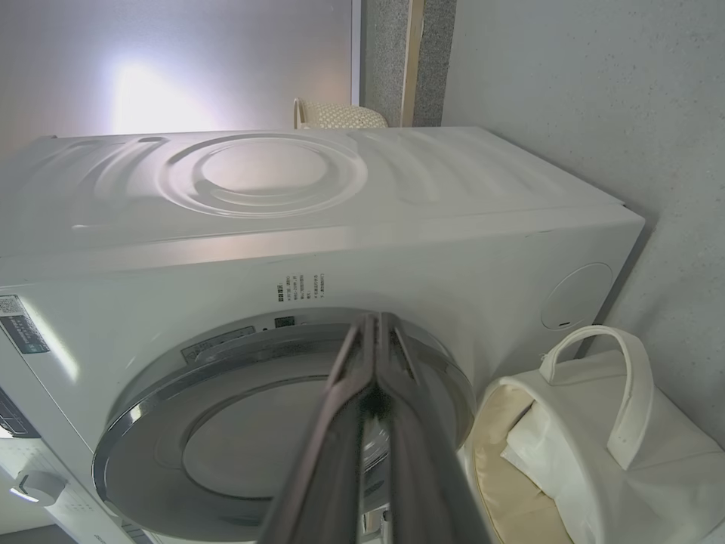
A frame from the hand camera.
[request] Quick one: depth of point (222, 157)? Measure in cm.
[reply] 49.2 centimetres
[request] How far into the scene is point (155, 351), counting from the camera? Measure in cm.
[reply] 33.5 centimetres
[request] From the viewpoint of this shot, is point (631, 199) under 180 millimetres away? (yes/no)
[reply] no
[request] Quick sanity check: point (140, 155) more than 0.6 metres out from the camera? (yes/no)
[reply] no
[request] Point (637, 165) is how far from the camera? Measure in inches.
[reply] 16.7 inches
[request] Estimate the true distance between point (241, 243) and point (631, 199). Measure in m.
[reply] 0.454 metres
